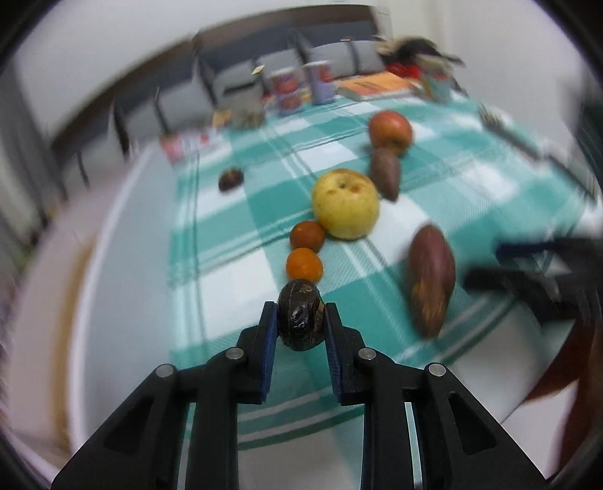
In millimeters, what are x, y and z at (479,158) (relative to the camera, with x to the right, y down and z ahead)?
(288, -145, 263)

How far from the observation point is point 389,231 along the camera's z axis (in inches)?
8.46

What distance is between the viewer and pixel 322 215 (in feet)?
0.664

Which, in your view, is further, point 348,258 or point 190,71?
point 190,71

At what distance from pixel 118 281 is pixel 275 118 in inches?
19.95

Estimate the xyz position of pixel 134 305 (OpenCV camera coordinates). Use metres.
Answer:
(-0.136, 0.046, 0.154)

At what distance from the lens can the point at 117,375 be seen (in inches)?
3.87

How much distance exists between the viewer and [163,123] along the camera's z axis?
0.985 metres

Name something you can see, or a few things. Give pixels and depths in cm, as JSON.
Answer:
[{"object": "large sweet potato", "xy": [430, 279], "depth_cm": 14.2}, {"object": "tin", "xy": [439, 88], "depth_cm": 39.9}, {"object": "red apple", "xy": [390, 132], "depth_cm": 25.9}, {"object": "jar", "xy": [247, 107], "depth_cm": 45.5}, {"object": "dark wrinkled round fruit", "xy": [300, 319], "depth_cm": 11.6}, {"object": "yellow apple", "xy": [346, 203], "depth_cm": 18.9}]

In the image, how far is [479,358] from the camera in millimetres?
119

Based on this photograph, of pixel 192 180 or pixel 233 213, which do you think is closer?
pixel 233 213

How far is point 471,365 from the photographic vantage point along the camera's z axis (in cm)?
11.9

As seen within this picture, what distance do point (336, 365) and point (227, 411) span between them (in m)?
0.042

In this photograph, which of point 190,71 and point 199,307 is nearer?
point 199,307

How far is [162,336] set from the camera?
176mm

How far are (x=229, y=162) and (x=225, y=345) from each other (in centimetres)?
32.9

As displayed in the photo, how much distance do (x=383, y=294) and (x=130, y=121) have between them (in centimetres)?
148.3

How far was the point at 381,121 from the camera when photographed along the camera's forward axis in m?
0.261
